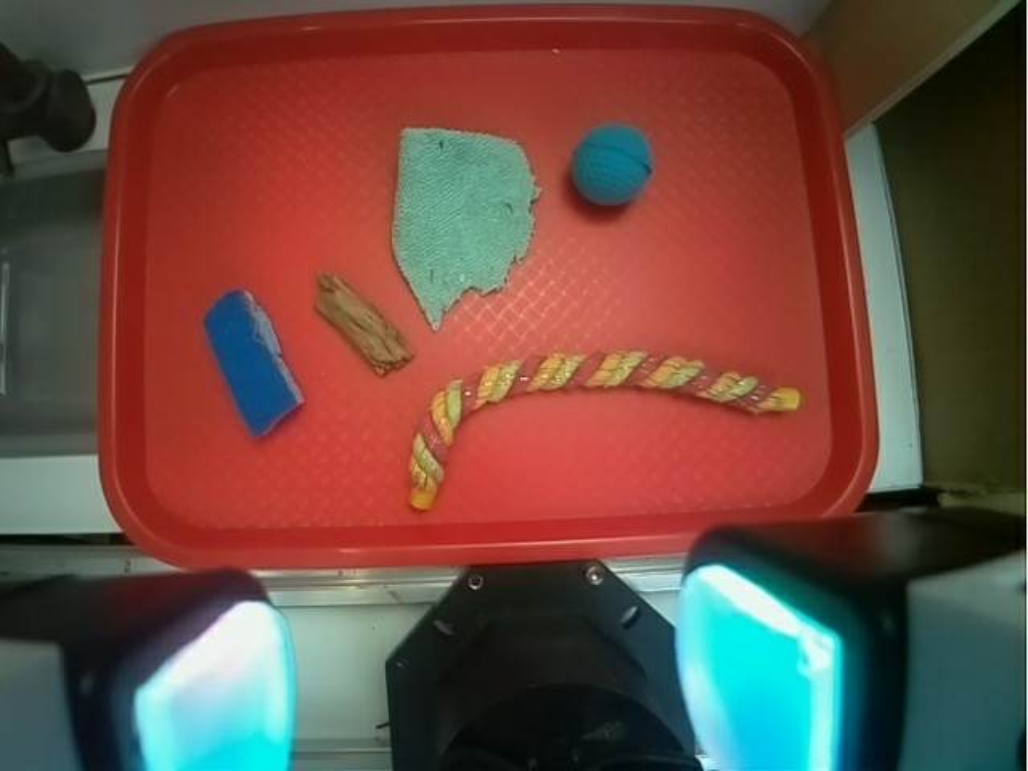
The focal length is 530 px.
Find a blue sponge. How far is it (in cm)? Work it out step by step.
Pixel: (252, 363)
Endpoints: (225, 296), (278, 423)
Span in pixels = √((278 − 225)² + (423 − 296)²) = 138 px
Actual span ≈ 7.0 cm
Depth = focal length × actual span / span in pixels = 530 × 7.0 / 138 = 26.9 cm
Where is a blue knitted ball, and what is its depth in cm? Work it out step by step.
Pixel: (609, 163)
Endpoints: (612, 124), (612, 206)
Span in pixels = 206 − 124 = 82 px
Actual span ≈ 3.9 cm
Depth = focal length × actual span / span in pixels = 530 × 3.9 / 82 = 25.2 cm
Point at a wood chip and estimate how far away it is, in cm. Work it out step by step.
Pixel: (362, 325)
Endpoints: (319, 282), (403, 366)
Span in pixels = √((403 − 319)² + (366 − 282)²) = 119 px
Actual span ≈ 6.1 cm
Depth = focal length × actual span / span in pixels = 530 × 6.1 / 119 = 27.2 cm
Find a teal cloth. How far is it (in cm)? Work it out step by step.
Pixel: (461, 222)
Endpoints: (458, 301), (472, 131)
Span in pixels = √((472 − 458)² + (301 − 131)²) = 171 px
Actual span ≈ 8.6 cm
Depth = focal length × actual span / span in pixels = 530 × 8.6 / 171 = 26.7 cm
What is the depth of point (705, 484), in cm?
27.0
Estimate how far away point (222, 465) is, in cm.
27.0
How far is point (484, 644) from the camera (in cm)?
23.7
